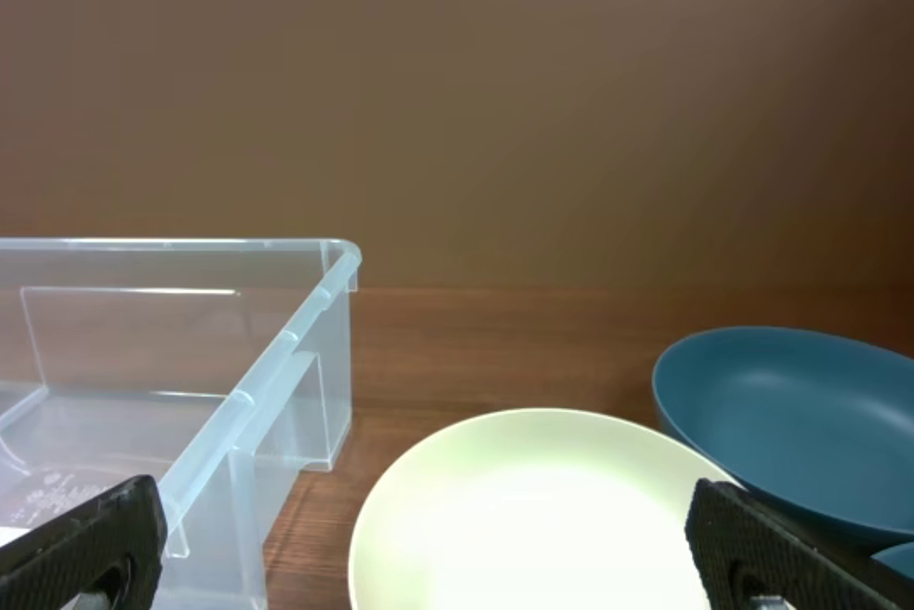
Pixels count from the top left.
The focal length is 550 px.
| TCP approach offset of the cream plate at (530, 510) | 17 cm |
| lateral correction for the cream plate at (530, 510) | right |
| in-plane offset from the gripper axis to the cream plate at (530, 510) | right: 5 cm / down: 17 cm |
